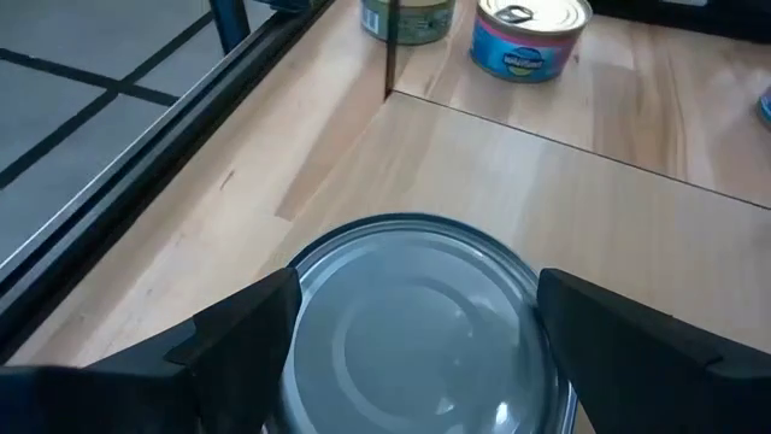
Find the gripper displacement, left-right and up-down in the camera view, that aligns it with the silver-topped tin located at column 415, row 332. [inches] Left: 0.1 inches, down: 0.5 inches
